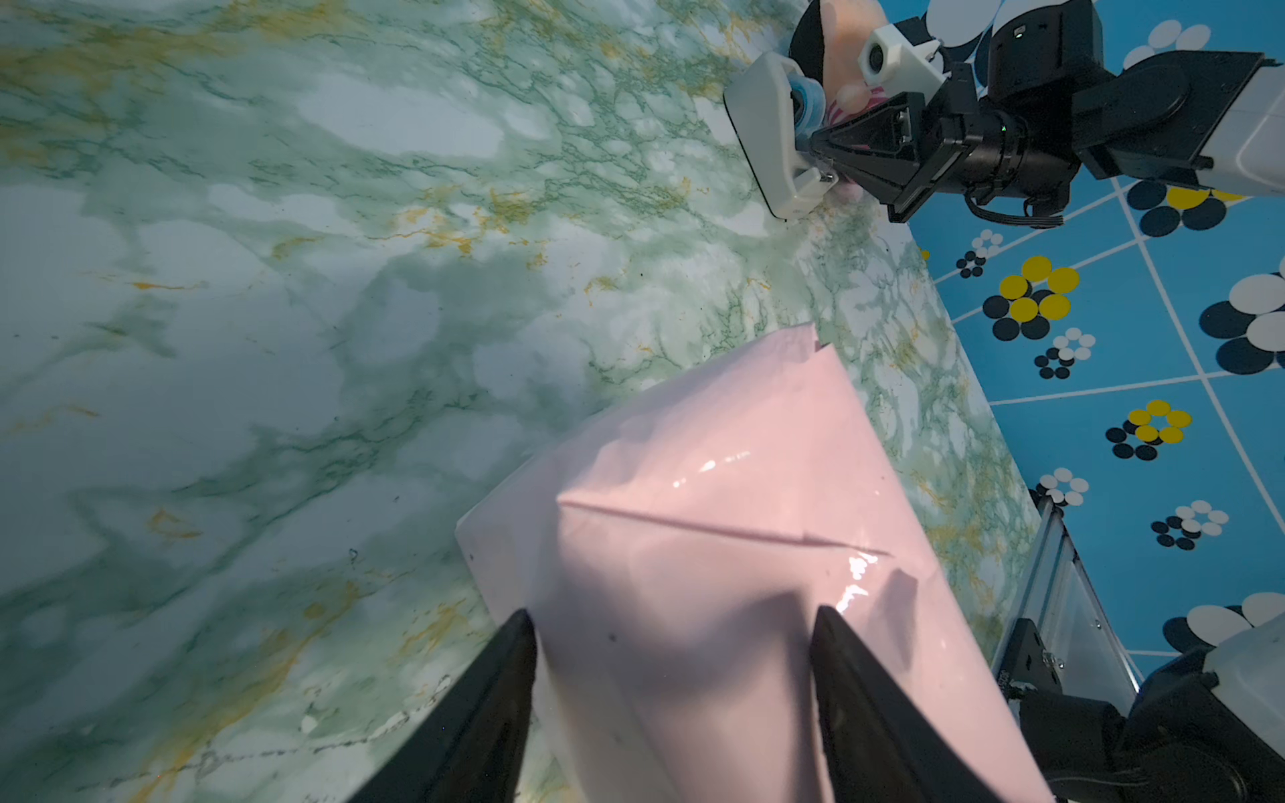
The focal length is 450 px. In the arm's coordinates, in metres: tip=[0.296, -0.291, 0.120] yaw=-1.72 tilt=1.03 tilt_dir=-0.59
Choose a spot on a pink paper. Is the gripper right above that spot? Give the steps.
Pink paper: pixel (716, 511)
Going straight down, the gripper lands at: (666, 633)
Error right in the image ≈ -0.002 m
Error up in the image ≈ 0.021 m
Image right, in the arm's axes = (cos(yaw), sin(yaw)) = (cos(-1.72), sin(-1.72)) = (-0.149, -0.989)
Image up, in the arm's axes = (-sin(yaw), cos(yaw)) = (0.989, -0.149)
Move = error right · image right + error up · image up = -0.002 · (-0.149, -0.989) + 0.021 · (0.989, -0.149) = (0.021, -0.001) m
New position = tip + move = (0.296, -0.291) + (0.021, -0.001) = (0.317, -0.292) m
Distance to move = √(0.021² + (-0.001)²) = 0.021 m
Lined up (within 0.02 m)? 0.021 ≥ 0.02, so no
